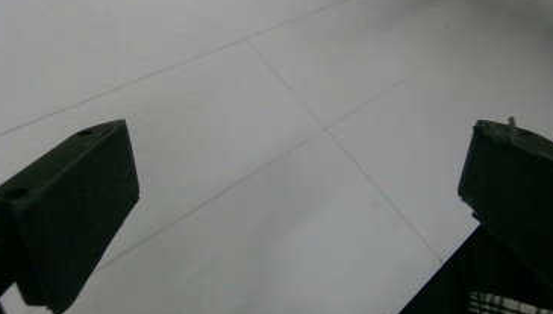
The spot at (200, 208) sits 7.0 in from the camera.
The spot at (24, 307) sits 5.6 in from the camera.
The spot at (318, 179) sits 7.9 in from the camera.
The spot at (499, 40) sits 12.1 in from the camera.
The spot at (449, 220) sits 8.1 in from the camera.
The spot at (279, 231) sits 7.1 in from the camera.
